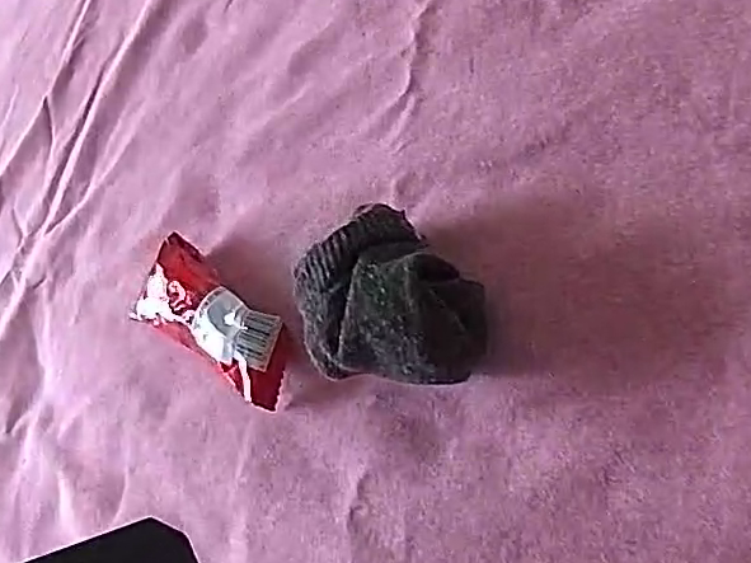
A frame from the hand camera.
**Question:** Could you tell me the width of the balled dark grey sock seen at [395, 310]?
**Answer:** 6.4 cm

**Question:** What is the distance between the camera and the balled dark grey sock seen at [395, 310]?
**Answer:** 24.3 cm

